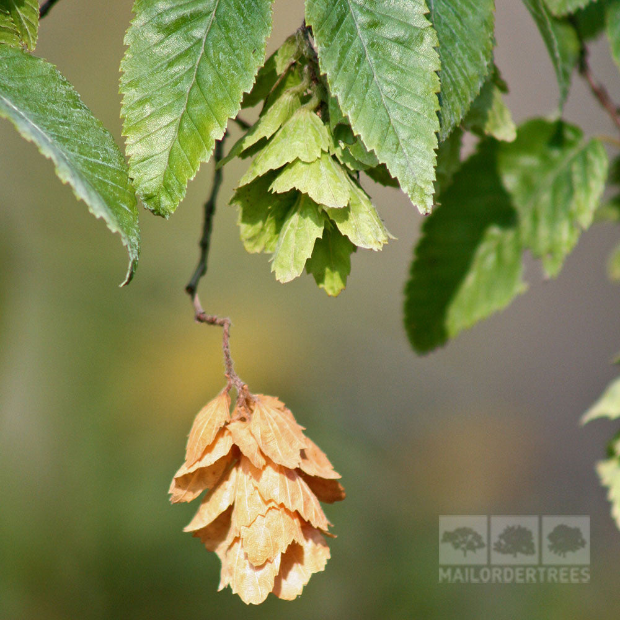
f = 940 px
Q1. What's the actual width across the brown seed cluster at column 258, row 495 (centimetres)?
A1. 3.0 centimetres

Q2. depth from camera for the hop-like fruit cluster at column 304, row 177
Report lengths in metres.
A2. 0.157 metres

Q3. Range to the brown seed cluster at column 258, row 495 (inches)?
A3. 6.6 inches

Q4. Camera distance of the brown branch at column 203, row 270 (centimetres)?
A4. 18.8 centimetres

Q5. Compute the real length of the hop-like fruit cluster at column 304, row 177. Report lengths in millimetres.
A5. 44 millimetres

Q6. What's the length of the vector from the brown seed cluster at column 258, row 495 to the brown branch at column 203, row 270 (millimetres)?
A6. 47 millimetres

